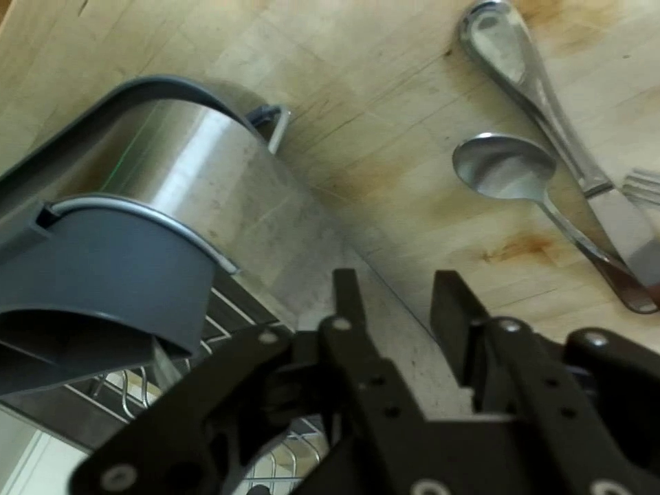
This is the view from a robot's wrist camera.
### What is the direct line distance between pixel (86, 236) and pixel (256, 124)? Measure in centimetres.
13.1

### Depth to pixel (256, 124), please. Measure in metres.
0.277

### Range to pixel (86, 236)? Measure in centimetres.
17.3

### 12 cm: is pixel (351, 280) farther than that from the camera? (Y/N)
Y.

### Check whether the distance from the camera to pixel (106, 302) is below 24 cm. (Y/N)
Y.

